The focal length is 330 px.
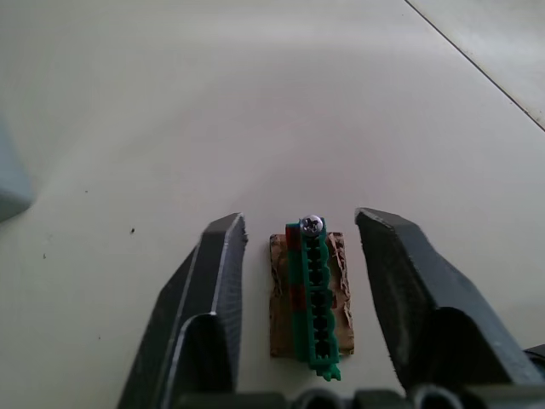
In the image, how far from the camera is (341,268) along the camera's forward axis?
0.108 metres

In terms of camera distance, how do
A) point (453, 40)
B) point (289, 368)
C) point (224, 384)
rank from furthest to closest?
point (453, 40)
point (289, 368)
point (224, 384)

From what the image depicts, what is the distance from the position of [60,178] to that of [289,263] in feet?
0.282

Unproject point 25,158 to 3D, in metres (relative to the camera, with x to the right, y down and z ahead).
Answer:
(-0.089, -0.016, 0.118)

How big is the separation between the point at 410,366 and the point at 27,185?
13.0 cm

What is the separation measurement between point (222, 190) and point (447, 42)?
117 mm

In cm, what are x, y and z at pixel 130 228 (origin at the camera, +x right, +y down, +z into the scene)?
(-4.8, 0.9, 11.2)

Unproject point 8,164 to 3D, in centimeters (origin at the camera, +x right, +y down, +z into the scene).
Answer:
(-9.1, -1.3, 11.3)

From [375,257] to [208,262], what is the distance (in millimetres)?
43

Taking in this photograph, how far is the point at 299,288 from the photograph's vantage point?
100 mm

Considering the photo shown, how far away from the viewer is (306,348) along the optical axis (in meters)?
0.096

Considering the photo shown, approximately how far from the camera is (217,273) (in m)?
0.067

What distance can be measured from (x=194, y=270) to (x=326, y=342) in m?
0.048

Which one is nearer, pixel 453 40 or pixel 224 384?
pixel 224 384

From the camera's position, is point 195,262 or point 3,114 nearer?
point 195,262

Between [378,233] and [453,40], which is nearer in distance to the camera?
[378,233]

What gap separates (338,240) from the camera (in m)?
0.110

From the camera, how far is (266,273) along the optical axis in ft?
0.355

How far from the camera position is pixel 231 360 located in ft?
0.217

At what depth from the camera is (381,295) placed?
0.267ft

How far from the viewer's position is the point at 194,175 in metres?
0.118

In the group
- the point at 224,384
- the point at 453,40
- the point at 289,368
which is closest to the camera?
the point at 224,384

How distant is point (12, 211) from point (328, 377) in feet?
0.389
